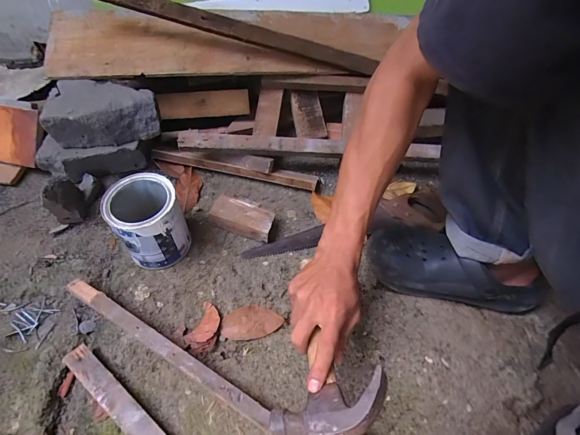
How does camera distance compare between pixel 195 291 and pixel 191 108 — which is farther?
pixel 191 108

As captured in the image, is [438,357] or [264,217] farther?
[264,217]

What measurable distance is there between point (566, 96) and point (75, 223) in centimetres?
71.9

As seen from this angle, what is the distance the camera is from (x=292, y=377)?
18.46 inches

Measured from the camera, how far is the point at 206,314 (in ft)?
1.676

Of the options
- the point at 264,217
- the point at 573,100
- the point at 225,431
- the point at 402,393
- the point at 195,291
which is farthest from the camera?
the point at 264,217

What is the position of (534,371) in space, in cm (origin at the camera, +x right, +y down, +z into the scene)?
(36.2, 22.9, 50.9)

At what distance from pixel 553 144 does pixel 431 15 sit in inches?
7.35

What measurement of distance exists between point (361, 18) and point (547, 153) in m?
0.564

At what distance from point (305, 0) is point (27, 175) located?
721 millimetres

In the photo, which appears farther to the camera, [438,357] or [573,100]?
[438,357]

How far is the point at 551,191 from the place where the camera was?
0.386 m

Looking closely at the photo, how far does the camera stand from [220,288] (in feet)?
1.765

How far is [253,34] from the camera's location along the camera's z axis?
0.639 meters

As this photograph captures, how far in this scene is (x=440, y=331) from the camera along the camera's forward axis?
0.530 metres

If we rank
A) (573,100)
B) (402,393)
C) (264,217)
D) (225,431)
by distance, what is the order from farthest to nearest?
(264,217), (402,393), (225,431), (573,100)

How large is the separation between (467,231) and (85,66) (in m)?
0.729

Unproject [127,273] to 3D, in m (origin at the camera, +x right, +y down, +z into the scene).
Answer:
(-0.281, 0.097, 0.536)

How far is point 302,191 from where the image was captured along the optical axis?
0.675 metres

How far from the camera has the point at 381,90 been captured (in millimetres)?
375

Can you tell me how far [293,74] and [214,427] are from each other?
649mm

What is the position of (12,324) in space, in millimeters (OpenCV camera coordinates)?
(-434, 167, 473)

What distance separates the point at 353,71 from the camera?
682 mm
